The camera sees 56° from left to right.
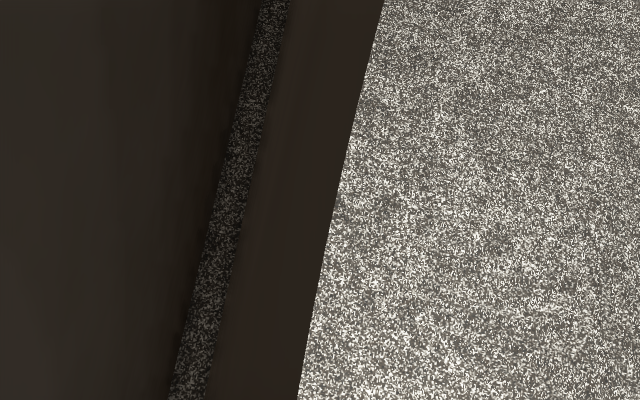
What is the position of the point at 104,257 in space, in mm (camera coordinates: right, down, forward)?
(-167, 45, 467)

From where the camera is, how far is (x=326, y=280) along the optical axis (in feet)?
6.245

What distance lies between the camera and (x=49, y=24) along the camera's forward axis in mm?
256

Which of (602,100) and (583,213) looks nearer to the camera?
(583,213)

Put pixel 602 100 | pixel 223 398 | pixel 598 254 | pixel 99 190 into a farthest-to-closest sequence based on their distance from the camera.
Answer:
pixel 602 100 > pixel 598 254 > pixel 99 190 > pixel 223 398

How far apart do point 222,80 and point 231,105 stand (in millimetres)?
500

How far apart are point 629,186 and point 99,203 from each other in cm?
223.3

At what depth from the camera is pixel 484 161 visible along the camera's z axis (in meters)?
2.149

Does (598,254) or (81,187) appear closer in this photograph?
(81,187)

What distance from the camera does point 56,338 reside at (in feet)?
1.239

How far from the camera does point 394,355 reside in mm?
1867

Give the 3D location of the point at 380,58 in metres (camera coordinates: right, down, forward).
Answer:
(0.222, -0.519, 2.207)

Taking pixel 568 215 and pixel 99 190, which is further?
pixel 568 215

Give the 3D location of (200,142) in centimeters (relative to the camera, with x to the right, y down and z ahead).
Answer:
(-20.5, -9.9, 103.5)

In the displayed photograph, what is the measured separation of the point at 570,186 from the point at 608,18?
0.806 m

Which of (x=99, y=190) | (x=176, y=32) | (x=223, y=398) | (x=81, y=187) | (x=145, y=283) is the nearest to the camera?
(x=223, y=398)

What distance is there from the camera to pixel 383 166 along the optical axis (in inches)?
81.45

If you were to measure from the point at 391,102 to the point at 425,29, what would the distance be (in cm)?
35.6

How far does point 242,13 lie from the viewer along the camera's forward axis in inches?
53.49

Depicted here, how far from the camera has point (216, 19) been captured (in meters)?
0.873

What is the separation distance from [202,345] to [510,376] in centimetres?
97.1

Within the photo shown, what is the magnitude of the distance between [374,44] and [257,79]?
466 mm

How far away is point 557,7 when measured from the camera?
8.016 feet
